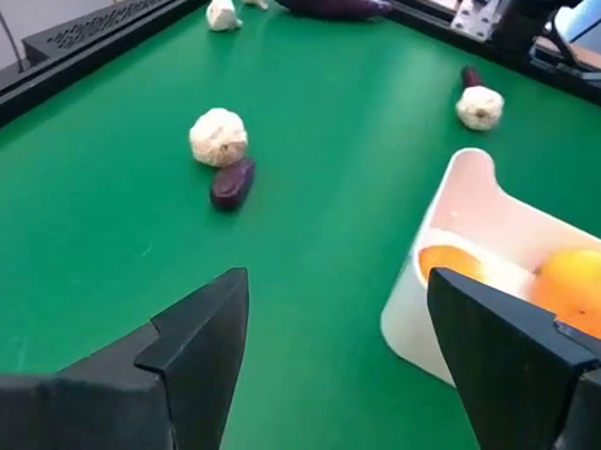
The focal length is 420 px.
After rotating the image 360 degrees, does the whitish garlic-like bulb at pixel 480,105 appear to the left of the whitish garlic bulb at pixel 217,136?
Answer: no
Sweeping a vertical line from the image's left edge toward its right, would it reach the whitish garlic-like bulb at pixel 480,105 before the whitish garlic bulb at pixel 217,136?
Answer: no
